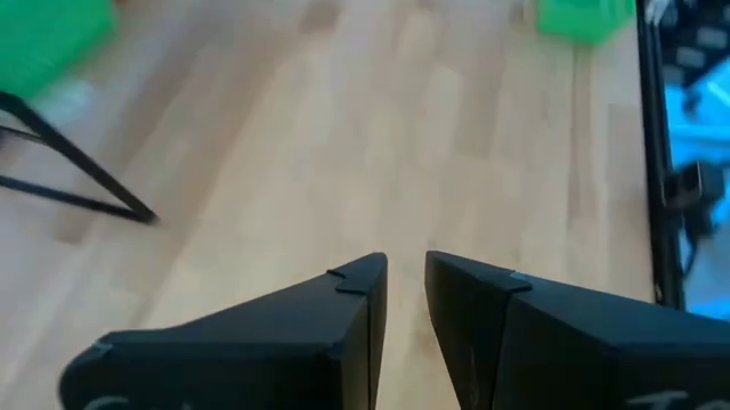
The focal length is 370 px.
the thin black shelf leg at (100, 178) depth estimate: 28.5 centimeters
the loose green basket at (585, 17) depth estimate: 50.2 centimeters
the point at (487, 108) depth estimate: 46.9 centimeters
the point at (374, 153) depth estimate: 42.7 centimeters
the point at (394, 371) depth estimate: 32.9 centimeters
